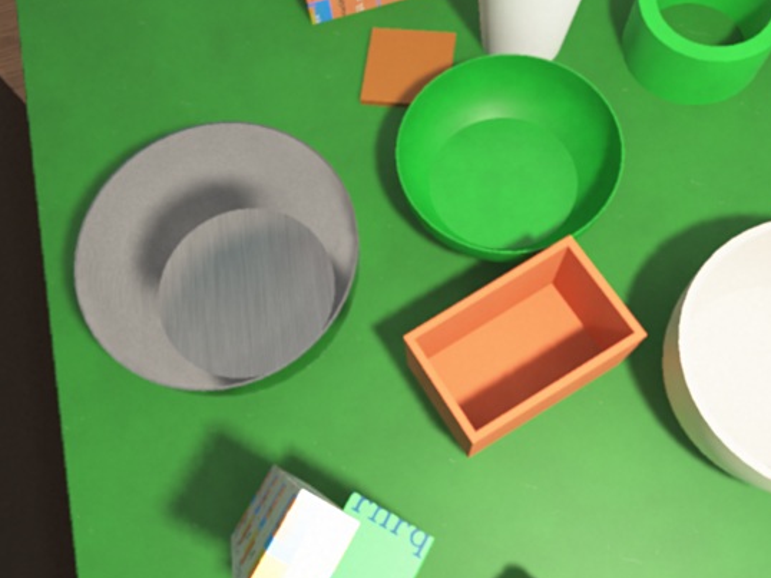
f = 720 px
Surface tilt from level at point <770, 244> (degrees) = 85
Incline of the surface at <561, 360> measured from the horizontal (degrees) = 0
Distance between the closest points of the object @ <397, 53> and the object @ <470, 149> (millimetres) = 15
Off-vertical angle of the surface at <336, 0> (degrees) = 0
